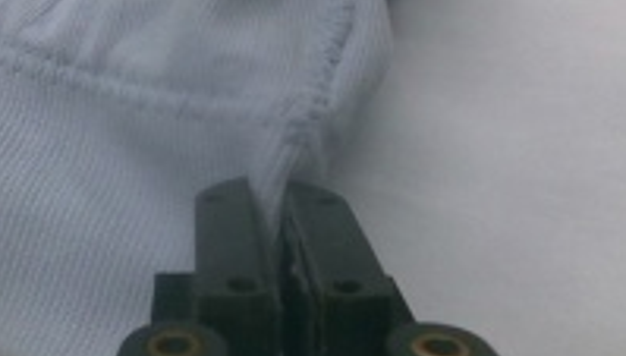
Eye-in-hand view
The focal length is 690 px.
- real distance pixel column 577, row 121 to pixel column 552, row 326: 45 millimeters.
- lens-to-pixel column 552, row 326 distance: 126 millimeters.
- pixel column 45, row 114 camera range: 114 millimeters.
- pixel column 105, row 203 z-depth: 103 millimeters.
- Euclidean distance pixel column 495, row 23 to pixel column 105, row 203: 101 millimeters.
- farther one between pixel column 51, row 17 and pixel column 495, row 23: Pixel column 495, row 23.
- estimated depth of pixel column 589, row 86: 154 millimeters.
